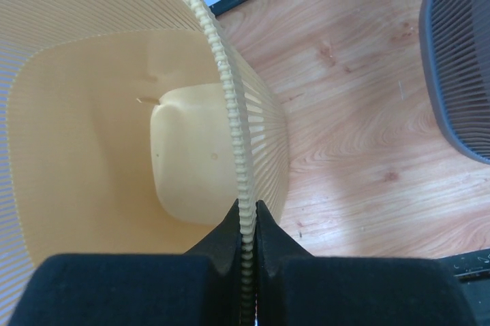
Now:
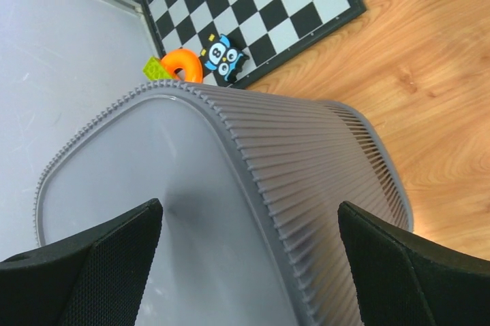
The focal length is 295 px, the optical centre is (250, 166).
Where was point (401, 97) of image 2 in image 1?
[321, 70]
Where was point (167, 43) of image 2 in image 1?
out of view
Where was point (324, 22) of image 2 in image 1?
out of view
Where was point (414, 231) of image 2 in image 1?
[325, 198]
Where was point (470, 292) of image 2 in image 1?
on the gripper
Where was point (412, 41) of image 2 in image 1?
[334, 14]
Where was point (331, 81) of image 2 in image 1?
[255, 47]
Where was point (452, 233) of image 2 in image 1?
[356, 200]
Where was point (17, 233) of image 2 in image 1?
out of view
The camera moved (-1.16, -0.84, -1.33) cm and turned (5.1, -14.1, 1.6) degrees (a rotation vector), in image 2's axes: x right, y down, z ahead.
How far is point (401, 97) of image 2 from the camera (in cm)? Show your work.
Match in image 1: (321, 70)
Lens distortion: small
Without the rotation = (321, 70) rotated by (-5.1, 14.1, -1.6) degrees = (399, 88)
Parallax in y = 88 − 97 = -9 px, too small to triangulate
Estimated depth ≈ 35.6 cm
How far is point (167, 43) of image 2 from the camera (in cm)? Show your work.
Match in image 1: out of view, so can't triangulate
Estimated depth ≈ 50.6 cm
